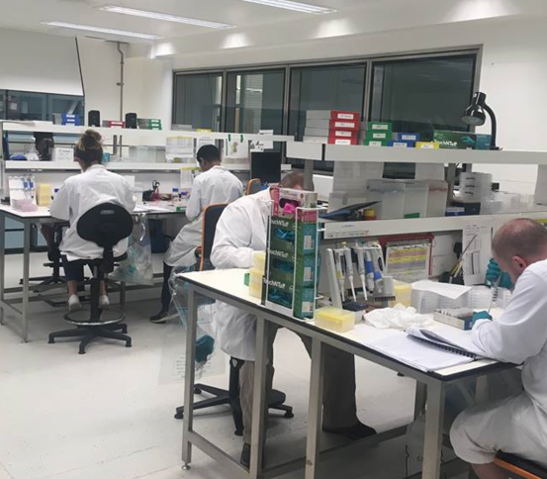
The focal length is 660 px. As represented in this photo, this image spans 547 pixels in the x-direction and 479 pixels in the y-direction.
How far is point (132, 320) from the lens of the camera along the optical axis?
4502mm

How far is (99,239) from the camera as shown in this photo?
381 centimetres

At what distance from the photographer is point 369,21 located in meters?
5.68

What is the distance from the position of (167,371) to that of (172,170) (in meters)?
2.48

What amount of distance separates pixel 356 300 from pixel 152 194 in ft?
10.9

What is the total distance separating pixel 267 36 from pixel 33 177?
10.2 ft

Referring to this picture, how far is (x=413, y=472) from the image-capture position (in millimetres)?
2616

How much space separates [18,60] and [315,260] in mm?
6769

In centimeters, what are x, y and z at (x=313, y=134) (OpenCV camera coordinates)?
(15, -39, 247)

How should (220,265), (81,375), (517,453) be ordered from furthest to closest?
(81,375), (220,265), (517,453)

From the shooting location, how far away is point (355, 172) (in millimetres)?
2445

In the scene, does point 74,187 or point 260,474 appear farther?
point 74,187

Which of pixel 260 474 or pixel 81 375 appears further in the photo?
pixel 81 375

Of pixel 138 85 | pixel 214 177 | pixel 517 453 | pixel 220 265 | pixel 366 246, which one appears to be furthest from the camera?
pixel 138 85

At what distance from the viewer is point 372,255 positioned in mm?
2256

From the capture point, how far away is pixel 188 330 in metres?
2.57

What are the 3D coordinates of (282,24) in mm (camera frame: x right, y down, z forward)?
(87, -2118, 6512)

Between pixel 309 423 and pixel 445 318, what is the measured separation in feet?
1.84

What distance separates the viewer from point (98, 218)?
12.3ft

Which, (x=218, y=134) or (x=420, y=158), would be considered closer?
(x=420, y=158)

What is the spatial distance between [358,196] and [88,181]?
2.05 metres

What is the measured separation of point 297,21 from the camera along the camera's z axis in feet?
20.9

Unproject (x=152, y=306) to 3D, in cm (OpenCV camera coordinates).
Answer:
(-89, 49, 487)
